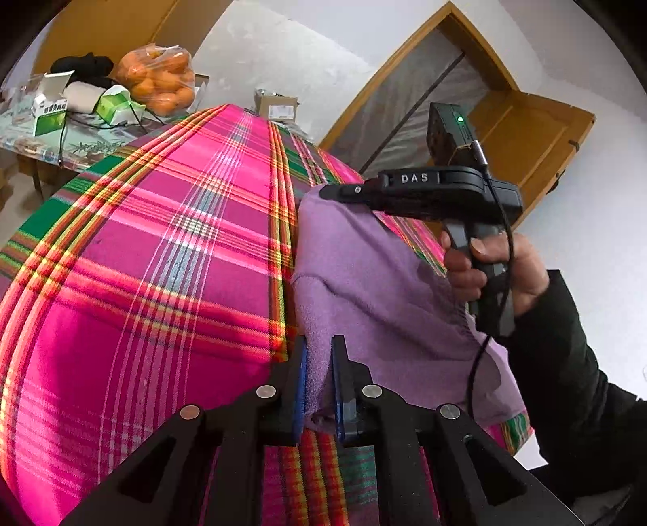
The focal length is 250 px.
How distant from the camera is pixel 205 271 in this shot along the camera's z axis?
0.426 feet

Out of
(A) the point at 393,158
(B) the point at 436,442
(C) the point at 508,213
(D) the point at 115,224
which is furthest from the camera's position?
(A) the point at 393,158

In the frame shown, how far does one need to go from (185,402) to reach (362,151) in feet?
6.210

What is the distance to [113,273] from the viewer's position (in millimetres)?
91

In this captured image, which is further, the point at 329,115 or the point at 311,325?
the point at 329,115

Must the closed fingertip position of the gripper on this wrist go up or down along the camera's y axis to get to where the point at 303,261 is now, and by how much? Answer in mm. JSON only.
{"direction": "up", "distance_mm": 46}

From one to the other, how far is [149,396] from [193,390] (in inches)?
0.76

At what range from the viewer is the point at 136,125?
40.2 centimetres

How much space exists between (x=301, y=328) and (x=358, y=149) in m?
1.820

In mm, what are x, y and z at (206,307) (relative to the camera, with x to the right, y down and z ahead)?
(-58, 15, 115)

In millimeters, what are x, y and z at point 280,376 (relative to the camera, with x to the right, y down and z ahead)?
(-16, 38, 90)

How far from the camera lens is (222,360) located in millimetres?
102

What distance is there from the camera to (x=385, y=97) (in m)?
1.371

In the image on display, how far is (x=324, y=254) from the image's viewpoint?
0.169 metres

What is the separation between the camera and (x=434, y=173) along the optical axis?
15.4cm

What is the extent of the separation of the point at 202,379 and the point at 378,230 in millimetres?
194

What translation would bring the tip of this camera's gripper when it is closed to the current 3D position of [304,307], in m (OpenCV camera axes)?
(-0.009, -0.019, 0.005)

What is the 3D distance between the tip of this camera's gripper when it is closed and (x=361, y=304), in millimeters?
53

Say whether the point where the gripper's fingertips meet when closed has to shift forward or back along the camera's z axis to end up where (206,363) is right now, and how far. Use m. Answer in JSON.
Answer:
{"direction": "back", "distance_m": 0.034}

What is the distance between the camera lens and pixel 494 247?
6.43 inches

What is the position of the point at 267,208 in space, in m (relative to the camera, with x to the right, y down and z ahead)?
(-0.050, -0.064, 0.219)

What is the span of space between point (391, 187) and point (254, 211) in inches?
4.50

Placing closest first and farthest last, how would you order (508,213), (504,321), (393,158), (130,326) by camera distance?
(130,326) → (508,213) → (504,321) → (393,158)

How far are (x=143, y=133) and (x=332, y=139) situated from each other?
3.799 ft

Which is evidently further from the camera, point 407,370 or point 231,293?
point 407,370

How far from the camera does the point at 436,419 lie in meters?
0.068

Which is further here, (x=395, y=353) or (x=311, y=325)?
(x=395, y=353)
